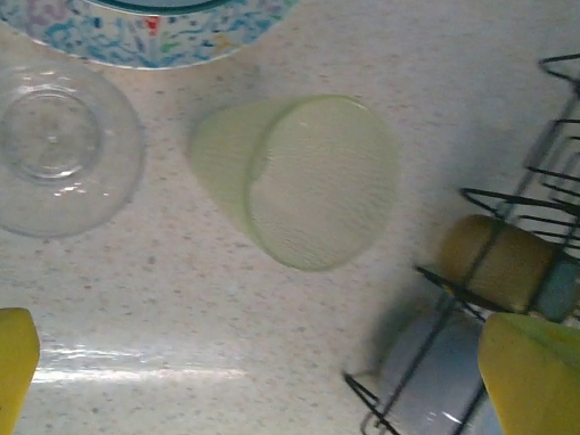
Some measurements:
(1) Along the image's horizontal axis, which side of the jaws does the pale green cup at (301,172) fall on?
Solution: right
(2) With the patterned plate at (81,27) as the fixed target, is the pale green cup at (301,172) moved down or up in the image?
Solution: up
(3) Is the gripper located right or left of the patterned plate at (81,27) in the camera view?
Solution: right
